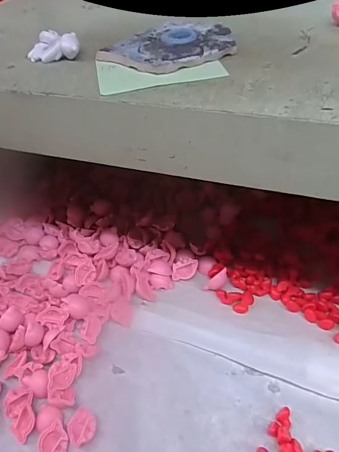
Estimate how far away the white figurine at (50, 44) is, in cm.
32.6
